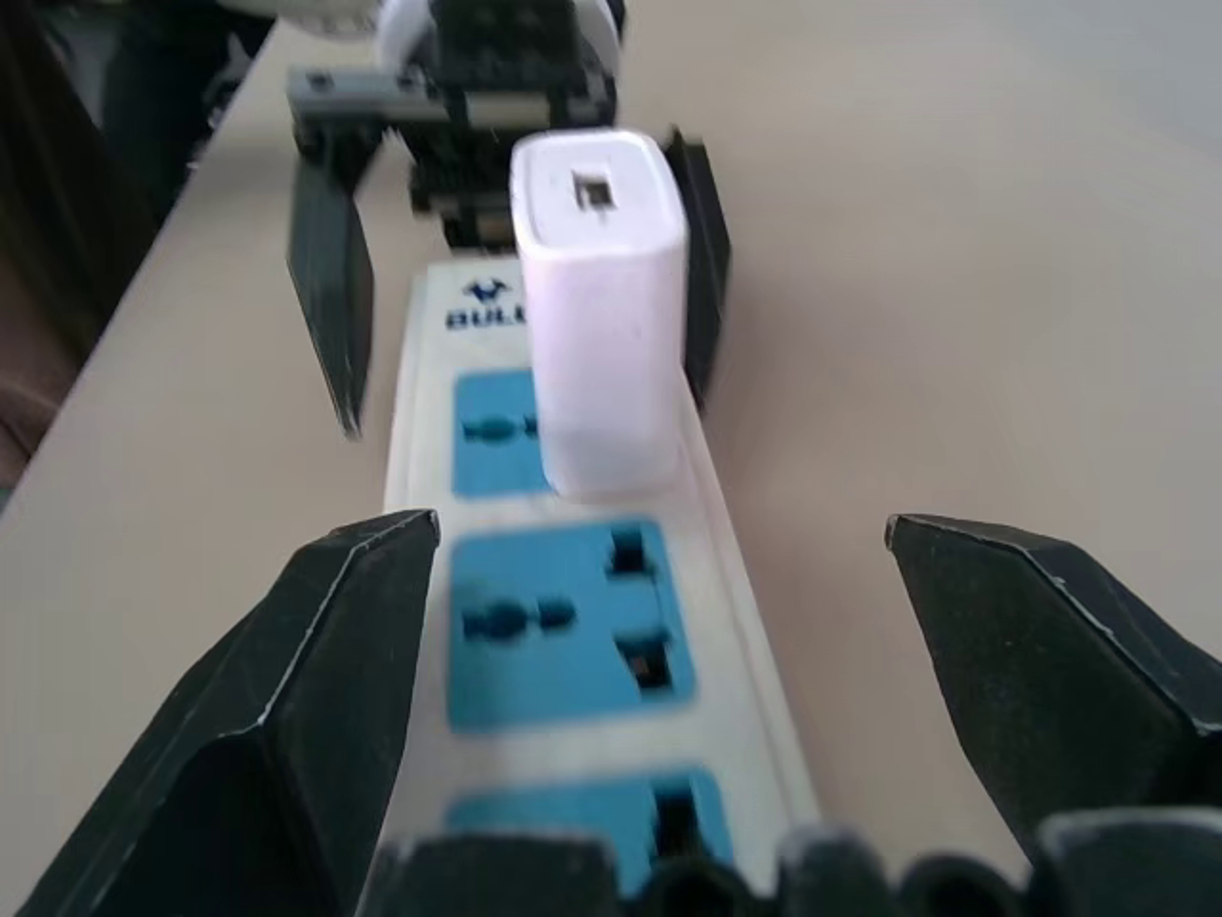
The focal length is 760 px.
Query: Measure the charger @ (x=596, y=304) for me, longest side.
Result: Roughly 61 millimeters.
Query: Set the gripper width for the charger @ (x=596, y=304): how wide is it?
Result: 24 millimeters, roughly.
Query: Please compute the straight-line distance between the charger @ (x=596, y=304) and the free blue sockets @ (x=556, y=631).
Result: Around 49 millimeters.
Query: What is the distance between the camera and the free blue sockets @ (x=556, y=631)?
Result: Around 114 millimeters.
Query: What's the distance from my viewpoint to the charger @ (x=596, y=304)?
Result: Looks like 107 millimeters.
